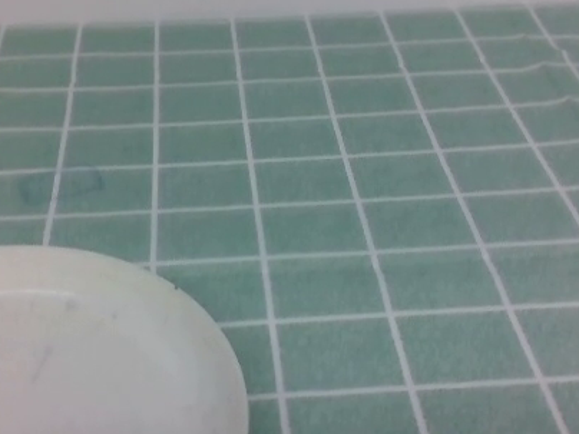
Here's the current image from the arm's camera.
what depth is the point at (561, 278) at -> Roughly 37.6 cm from the viewpoint.
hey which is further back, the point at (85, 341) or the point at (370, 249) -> The point at (370, 249) is further.
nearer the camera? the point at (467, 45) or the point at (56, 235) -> The closer one is the point at (56, 235).
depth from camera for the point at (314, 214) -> Looks like 40.5 cm.
